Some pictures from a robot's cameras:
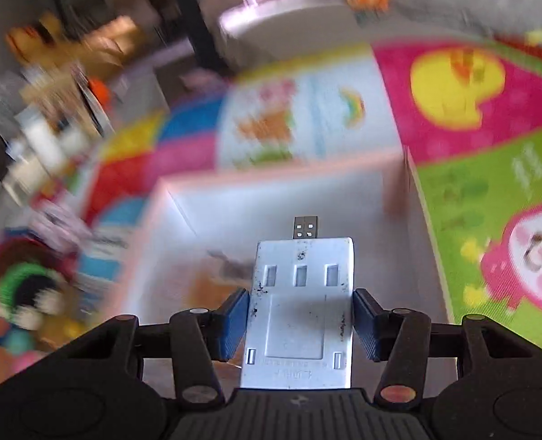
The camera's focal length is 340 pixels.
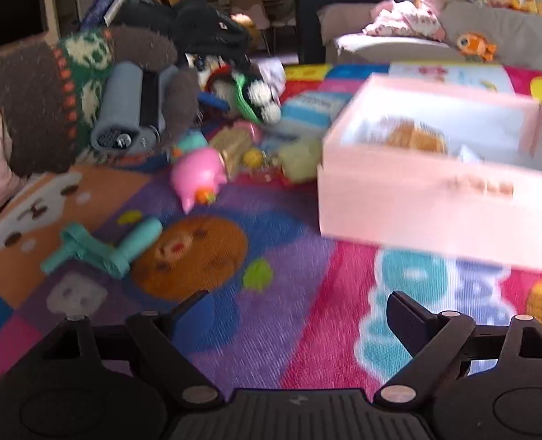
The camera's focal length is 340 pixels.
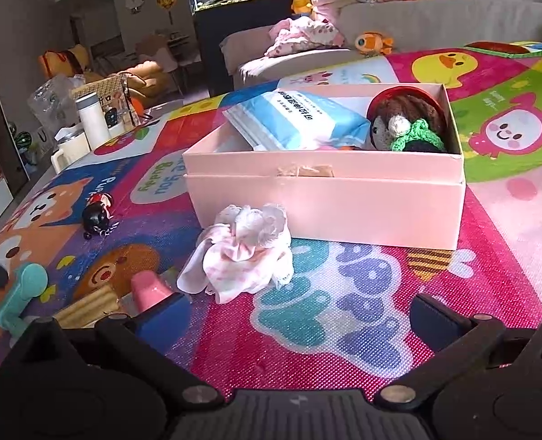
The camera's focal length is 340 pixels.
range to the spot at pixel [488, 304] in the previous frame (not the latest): 6.3in
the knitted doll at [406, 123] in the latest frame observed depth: 8.3in
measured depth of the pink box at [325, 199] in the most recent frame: 8.4in
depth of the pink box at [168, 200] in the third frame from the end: 10.0in
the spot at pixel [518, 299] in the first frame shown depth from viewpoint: 6.9in
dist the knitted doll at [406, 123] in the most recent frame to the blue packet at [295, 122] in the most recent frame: 3.2in
